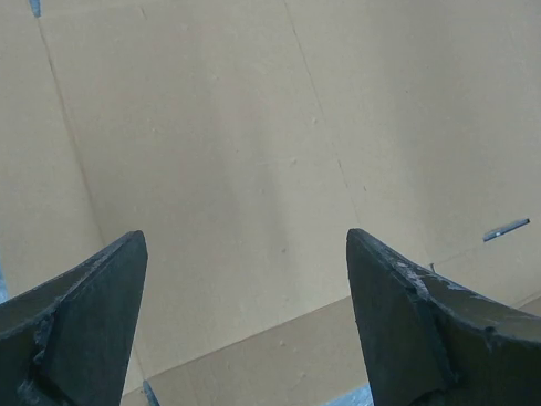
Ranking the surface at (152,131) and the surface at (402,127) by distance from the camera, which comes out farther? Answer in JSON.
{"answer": "surface at (402,127)"}
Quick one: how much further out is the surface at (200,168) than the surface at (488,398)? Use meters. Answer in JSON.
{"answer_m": 0.239}
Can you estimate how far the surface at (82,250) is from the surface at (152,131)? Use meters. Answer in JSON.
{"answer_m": 0.092}
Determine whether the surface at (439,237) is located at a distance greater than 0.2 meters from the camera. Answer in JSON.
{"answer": true}
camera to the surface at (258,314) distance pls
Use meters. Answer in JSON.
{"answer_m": 0.305}
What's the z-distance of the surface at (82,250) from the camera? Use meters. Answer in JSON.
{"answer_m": 0.269}
